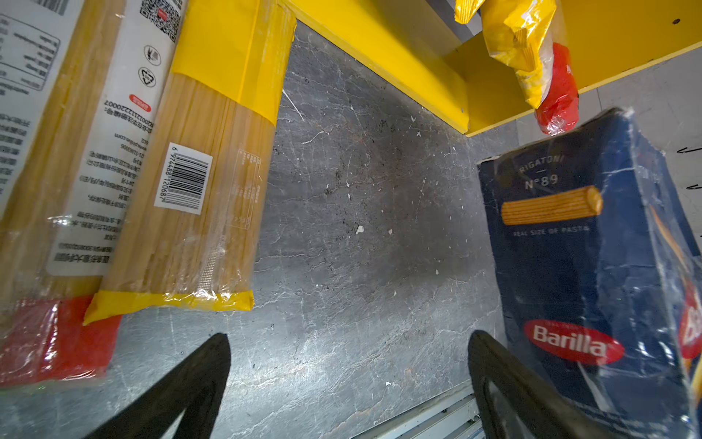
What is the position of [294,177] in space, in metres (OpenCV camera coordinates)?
(-0.055, -0.028, 0.242)

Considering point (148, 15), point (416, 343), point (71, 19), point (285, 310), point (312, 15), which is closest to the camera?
point (71, 19)

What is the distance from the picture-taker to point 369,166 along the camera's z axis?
311 mm

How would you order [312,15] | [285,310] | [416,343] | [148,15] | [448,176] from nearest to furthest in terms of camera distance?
1. [148,15]
2. [285,310]
3. [312,15]
4. [416,343]
5. [448,176]

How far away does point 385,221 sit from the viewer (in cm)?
31.5

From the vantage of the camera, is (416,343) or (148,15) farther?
(416,343)

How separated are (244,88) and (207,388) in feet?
0.605

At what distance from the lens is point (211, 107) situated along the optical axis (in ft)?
0.569

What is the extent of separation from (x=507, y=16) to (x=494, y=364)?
244mm

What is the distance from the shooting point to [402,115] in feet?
1.224

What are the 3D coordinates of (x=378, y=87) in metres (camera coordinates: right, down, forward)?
(0.040, -0.159, 0.346)

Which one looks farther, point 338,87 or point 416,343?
point 416,343

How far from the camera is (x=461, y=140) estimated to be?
0.487 m

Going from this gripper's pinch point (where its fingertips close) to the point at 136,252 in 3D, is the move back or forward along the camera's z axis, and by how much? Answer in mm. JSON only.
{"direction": "forward", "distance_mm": 44}

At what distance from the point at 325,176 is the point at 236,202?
109 millimetres

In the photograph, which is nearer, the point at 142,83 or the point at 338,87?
the point at 142,83

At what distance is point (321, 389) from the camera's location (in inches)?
8.96

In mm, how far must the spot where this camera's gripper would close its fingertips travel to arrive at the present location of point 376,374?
214

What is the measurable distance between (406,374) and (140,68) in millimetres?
365

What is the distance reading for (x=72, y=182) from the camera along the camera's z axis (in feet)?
0.409

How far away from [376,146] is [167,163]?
0.765 ft

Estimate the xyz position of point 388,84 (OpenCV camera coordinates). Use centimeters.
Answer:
(5.6, -17.1, 36.3)

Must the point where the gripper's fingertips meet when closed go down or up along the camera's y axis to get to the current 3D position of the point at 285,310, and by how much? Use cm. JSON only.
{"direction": "down", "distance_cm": 3.3}

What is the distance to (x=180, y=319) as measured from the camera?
170 mm

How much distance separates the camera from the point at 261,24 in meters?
0.213

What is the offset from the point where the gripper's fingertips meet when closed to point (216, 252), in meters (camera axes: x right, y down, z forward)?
(-0.088, -0.023, 0.069)

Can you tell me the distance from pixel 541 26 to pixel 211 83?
0.284 metres
